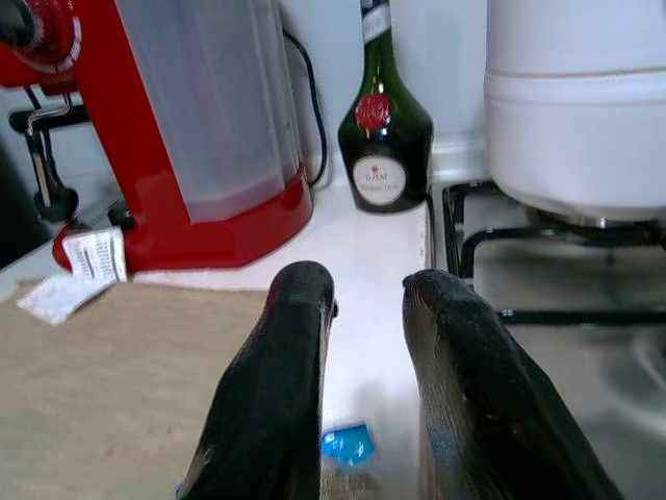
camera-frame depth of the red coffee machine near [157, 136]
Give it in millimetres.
~349 mm.
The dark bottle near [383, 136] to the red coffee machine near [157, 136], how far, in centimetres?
~20.9 cm.
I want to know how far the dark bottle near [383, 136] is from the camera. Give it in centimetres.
~41.8 cm.
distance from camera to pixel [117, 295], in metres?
~0.388 m.
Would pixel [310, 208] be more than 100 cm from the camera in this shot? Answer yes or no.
No.
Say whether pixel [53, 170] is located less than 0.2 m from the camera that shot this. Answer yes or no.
No.
